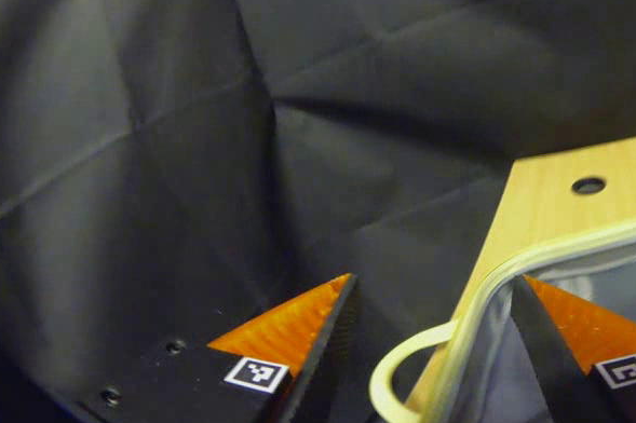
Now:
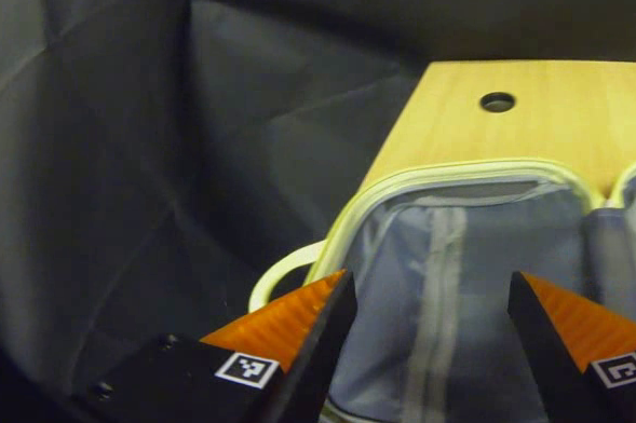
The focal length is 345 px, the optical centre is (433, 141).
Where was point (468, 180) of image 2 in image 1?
[586, 250]
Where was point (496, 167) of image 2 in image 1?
[612, 233]
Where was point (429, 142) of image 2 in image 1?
[532, 232]
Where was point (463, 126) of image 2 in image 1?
[562, 212]
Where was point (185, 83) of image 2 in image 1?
[269, 187]
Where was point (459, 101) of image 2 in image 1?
[551, 192]
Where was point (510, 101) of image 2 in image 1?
[600, 183]
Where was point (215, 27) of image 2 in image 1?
[300, 135]
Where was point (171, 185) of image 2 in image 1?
[251, 285]
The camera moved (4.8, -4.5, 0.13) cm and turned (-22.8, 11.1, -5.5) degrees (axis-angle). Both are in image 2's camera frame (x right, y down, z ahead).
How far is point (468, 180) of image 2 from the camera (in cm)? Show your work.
In image 1: (586, 250)
Lens distortion: too large to triangulate
Estimated depth ≈ 36.6 cm
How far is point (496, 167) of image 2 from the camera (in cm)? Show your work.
In image 1: (612, 233)
Lens distortion: too large to triangulate
Estimated depth ≈ 36.2 cm
